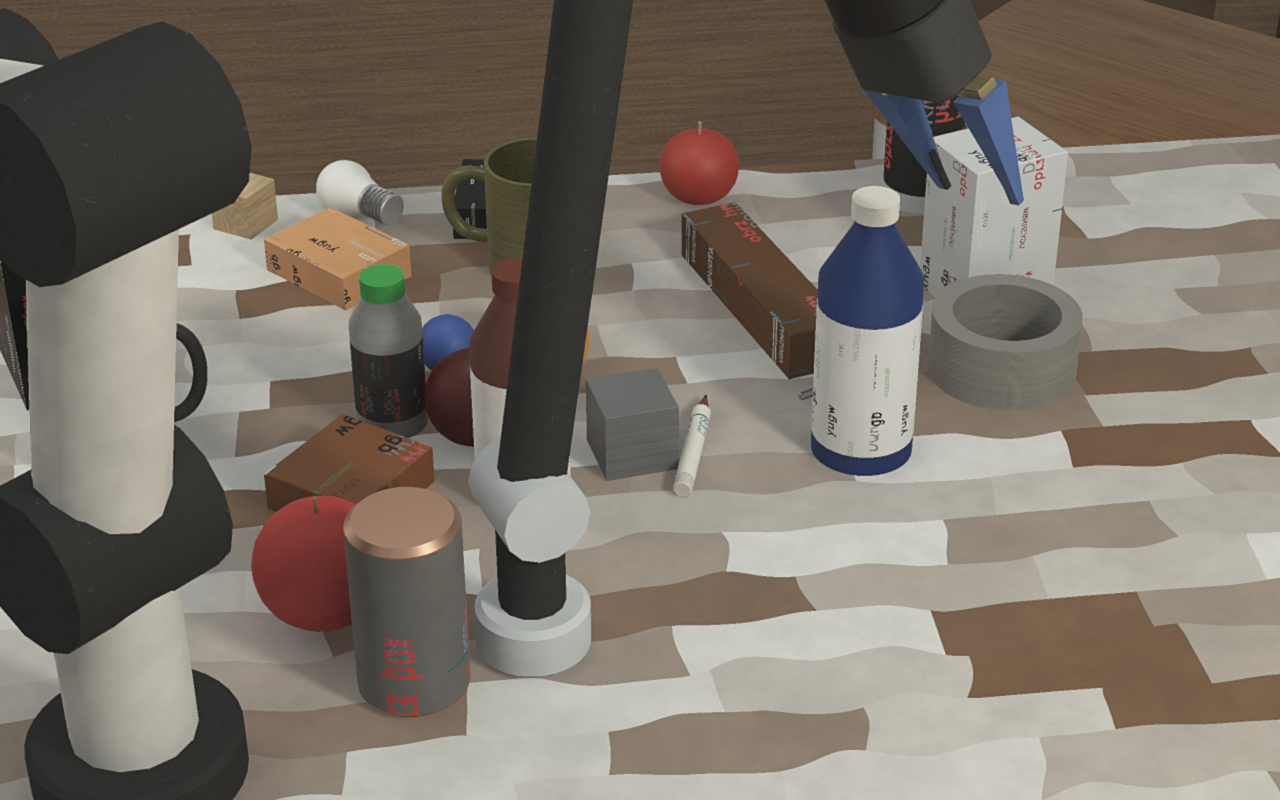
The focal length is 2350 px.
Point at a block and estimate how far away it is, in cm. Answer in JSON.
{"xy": [632, 424], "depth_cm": 153.1}
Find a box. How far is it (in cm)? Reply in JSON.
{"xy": [985, 216], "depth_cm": 167.0}
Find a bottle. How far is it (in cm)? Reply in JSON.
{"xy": [867, 343], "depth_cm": 149.7}
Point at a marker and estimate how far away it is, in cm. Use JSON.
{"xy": [692, 449], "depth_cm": 155.9}
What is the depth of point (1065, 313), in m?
1.634
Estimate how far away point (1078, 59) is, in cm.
262.9
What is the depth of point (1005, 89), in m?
1.303
